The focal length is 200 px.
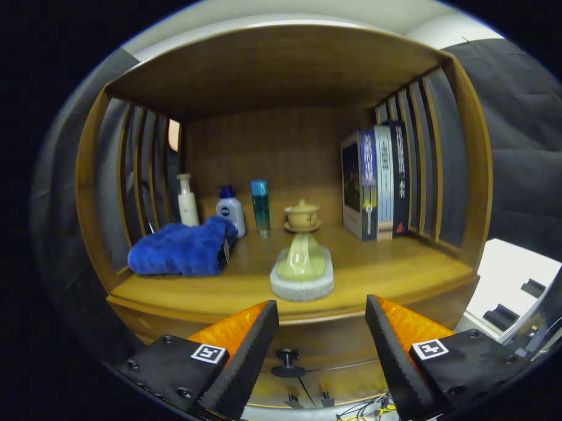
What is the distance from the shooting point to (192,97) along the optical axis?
0.345 meters

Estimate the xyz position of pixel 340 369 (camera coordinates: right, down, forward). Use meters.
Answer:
(0.066, 0.247, 0.180)

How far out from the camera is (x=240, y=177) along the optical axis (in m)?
0.529

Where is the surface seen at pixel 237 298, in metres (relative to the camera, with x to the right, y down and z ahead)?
(-0.059, 0.121, 0.223)

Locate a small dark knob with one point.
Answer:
(288,363)

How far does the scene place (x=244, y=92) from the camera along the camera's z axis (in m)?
0.369

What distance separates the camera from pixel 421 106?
261mm

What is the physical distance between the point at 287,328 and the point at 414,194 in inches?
13.80

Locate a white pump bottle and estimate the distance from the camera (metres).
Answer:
(187,201), 0.459 metres

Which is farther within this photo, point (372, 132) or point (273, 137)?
point (273, 137)

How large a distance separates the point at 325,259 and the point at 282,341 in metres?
0.130

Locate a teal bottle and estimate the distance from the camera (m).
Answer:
(260, 206), 0.464 m

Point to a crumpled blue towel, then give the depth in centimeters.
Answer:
(182, 249), 27.3 centimeters

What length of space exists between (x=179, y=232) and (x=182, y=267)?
0.375 feet

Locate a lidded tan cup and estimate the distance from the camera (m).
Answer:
(302, 216), 0.456 m

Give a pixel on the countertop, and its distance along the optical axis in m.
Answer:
[401, 272], 0.228 m

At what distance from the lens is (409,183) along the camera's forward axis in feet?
1.122

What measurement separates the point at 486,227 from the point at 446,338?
0.217 m

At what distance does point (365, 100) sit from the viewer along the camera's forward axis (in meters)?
0.421

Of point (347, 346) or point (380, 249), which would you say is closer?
point (347, 346)

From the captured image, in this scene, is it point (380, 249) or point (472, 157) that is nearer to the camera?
point (472, 157)

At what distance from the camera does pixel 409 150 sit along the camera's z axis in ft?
1.064

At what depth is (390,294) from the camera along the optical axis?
18.5 centimetres
